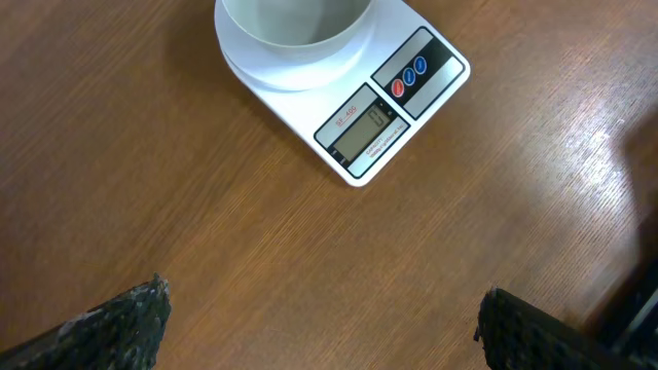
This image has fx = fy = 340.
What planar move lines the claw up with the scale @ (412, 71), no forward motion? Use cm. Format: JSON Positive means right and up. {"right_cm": 7.4, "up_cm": 3.3}
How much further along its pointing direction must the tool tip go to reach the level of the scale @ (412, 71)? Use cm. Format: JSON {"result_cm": 23.9}
